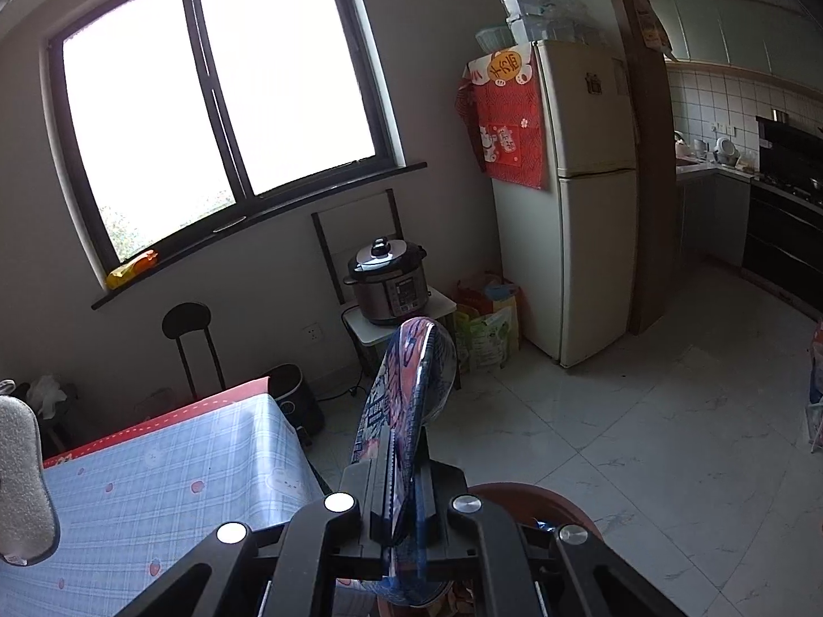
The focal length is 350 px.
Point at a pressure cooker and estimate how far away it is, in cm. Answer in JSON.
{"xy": [389, 281], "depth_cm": 116.9}
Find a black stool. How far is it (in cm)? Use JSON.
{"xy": [187, 320], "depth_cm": 112.3}
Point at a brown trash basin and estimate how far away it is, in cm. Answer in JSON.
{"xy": [550, 499], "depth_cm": 36.3}
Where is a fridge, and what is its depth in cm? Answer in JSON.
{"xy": [567, 196], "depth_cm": 103.2}
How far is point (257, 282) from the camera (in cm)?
136.1
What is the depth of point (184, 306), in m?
1.10
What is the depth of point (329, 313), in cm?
157.2
